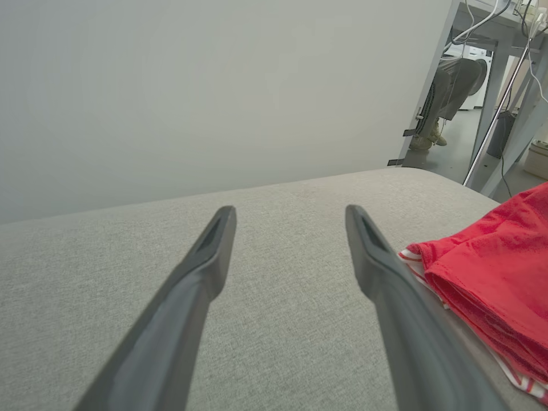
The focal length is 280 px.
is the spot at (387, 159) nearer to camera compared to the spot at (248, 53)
nope
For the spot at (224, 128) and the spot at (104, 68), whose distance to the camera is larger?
The farther one is the spot at (224, 128).
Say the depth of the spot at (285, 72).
The depth is 55.6 cm.
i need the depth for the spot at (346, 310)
Looks like 24.3 cm.
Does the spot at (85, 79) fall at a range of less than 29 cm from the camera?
nope
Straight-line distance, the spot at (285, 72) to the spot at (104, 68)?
About 32.2 cm apart.
